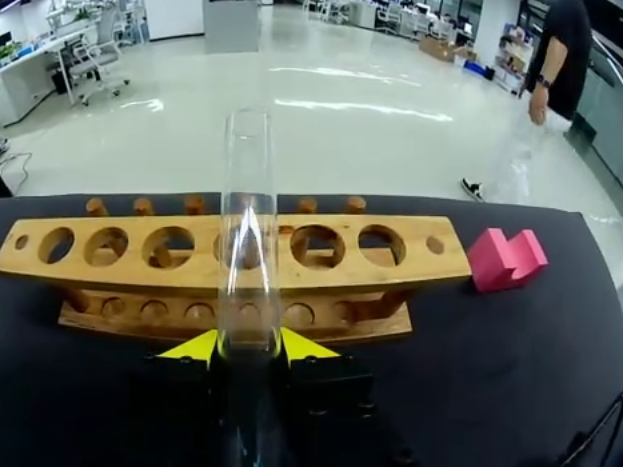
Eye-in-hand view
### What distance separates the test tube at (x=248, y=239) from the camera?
around 9 cm

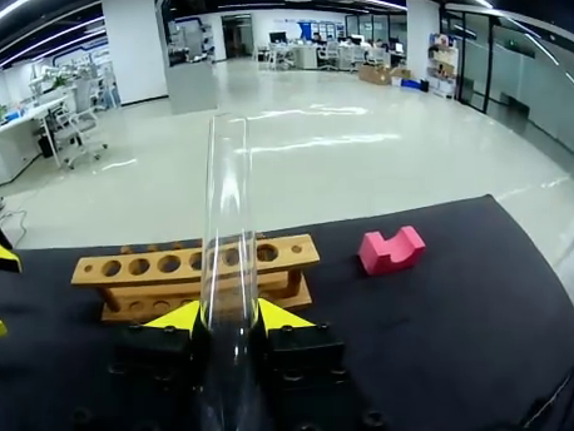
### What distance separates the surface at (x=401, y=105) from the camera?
around 390 cm

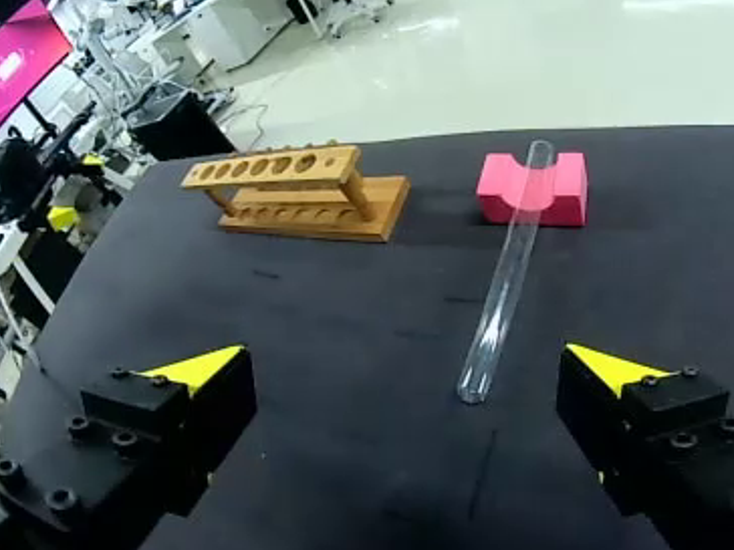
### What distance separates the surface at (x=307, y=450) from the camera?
around 30 cm

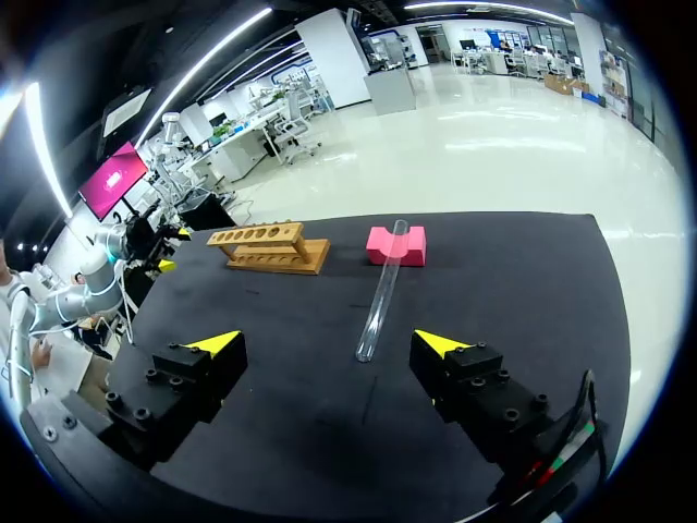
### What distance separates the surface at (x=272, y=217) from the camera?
around 223 cm

